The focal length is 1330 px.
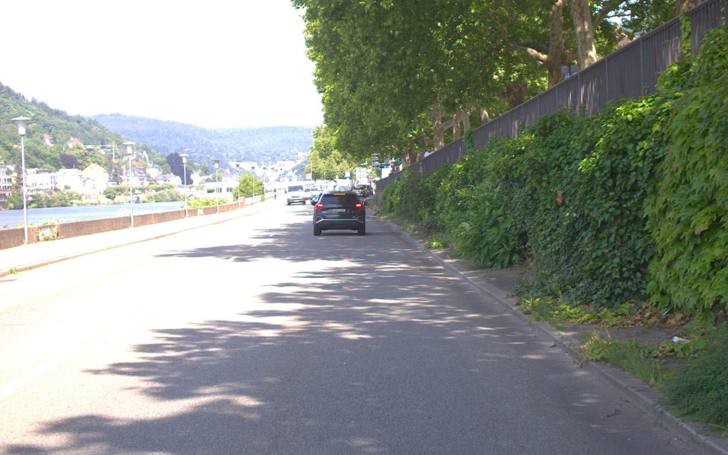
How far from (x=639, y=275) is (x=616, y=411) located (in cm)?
533

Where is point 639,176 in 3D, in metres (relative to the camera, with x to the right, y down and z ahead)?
(2.74, -0.50, 13.24)

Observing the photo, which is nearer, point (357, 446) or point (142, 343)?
point (357, 446)

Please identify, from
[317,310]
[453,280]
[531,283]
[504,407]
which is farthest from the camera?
[453,280]

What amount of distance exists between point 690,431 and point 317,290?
394 inches

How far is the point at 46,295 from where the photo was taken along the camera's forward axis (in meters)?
17.9

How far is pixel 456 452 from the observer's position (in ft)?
23.2

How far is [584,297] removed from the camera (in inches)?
548

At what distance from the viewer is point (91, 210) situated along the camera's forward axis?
165 ft

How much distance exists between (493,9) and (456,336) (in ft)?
83.2

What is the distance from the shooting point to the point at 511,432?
7.74 m

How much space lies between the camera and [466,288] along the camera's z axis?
17708mm

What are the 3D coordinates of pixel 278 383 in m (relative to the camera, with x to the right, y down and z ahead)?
(-0.61, 1.11, 9.53)

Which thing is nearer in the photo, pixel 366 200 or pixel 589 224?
pixel 589 224

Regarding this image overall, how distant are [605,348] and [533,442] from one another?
3.31 meters

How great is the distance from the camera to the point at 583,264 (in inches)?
568

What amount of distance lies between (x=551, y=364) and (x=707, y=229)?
2154mm

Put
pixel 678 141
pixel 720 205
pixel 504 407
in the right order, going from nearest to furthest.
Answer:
1. pixel 504 407
2. pixel 720 205
3. pixel 678 141

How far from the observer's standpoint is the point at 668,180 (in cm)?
1276

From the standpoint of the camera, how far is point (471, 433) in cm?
764

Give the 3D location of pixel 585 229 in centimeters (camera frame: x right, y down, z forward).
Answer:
(257, 2, 1546)

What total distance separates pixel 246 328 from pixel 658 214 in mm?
4214
